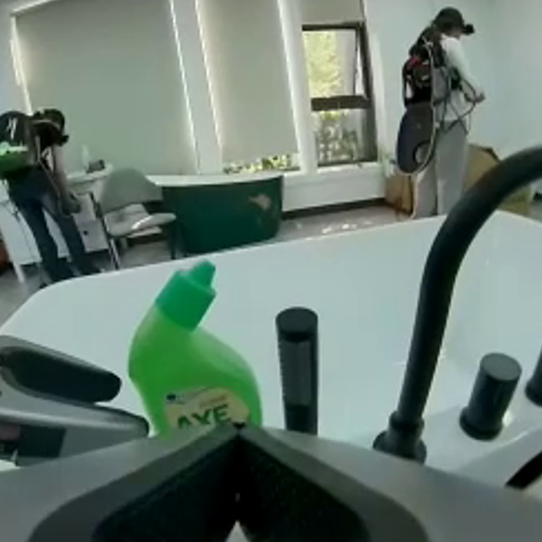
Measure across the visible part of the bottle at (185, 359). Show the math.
Real size: about 6.7 cm
Endpoints: (129, 380), (227, 344)
Apparent size = sqrt((227 - 129)^2 + (380 - 344)^2) = 104 px
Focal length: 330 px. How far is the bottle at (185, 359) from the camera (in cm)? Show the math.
Depth = focal length * real size / apparent size = 330 * 6.7 / 104 = 21.3 cm
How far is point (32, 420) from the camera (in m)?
0.143
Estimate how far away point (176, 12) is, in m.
2.525
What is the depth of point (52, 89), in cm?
269.8
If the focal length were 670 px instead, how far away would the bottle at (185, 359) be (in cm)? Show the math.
Depth = focal length * real size / apparent size = 670 * 6.7 / 104 = 43.2 cm
